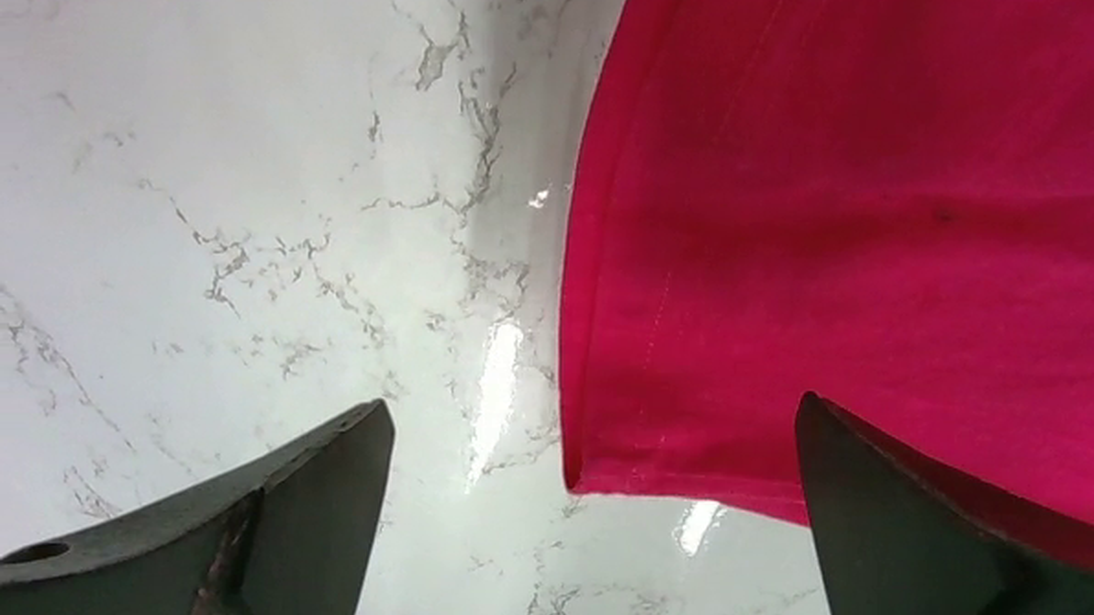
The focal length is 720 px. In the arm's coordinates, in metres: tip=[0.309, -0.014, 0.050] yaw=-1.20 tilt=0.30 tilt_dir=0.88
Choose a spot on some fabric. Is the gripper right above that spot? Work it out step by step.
Fabric: pixel (874, 178)
Going straight down, the gripper lands at: (612, 320)
Error right in the image ~ 0.054 m
Error up in the image ~ 0.040 m
Image right, in the arm's axes = (cos(yaw), sin(yaw)) = (cos(-1.20), sin(-1.20)) = (0.362, -0.932)
Image up, in the arm's axes = (-sin(yaw), cos(yaw)) = (0.932, 0.362)
Move = error right * image right + error up * image up = 0.054 * (0.362, -0.932) + 0.040 * (0.932, 0.362) = (0.057, -0.036) m
New position = tip + move = (0.309, -0.014) + (0.057, -0.036) = (0.366, -0.050) m
Length of the move = sqrt(0.057**2 + (-0.036)**2) = 0.067 m
Lined up (within 0.02 m)? 0.067 >= 0.02, so no
